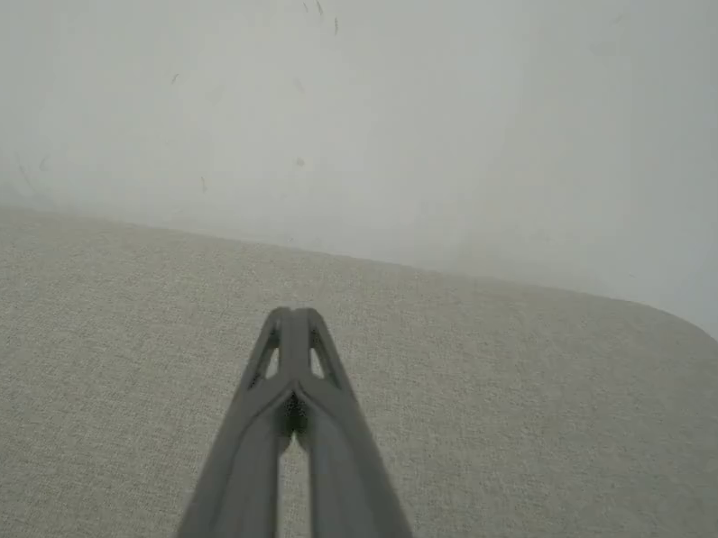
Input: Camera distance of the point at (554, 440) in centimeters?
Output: 29.3 cm
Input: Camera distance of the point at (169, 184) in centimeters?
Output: 56.3 cm
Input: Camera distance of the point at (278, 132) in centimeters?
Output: 51.9 cm
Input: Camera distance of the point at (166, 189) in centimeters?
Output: 56.7 cm
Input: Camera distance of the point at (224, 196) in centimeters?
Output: 57.0 cm
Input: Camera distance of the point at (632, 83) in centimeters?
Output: 47.8 cm
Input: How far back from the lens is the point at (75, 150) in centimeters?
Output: 53.8 cm
